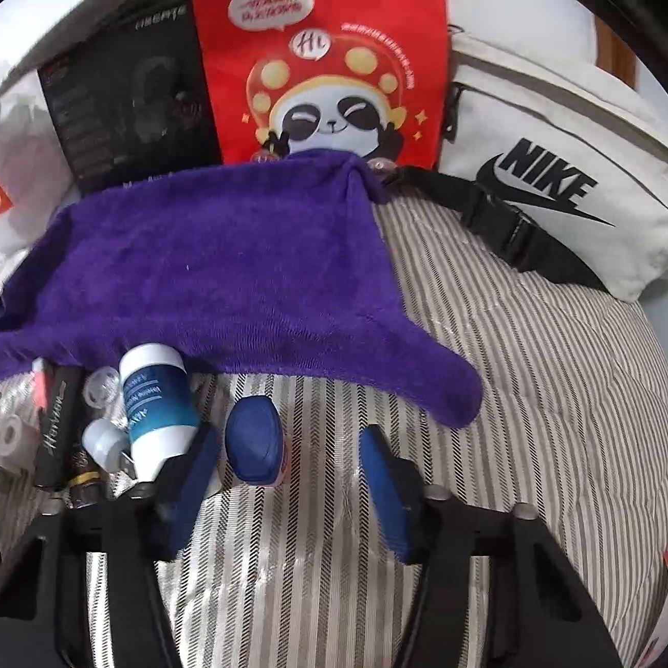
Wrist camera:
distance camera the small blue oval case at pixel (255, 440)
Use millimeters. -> 117 mm
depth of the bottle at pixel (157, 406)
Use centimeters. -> 12.8 cm
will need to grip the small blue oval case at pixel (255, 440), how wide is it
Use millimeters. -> 24 mm
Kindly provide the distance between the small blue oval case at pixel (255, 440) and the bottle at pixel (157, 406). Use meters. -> 0.047 m
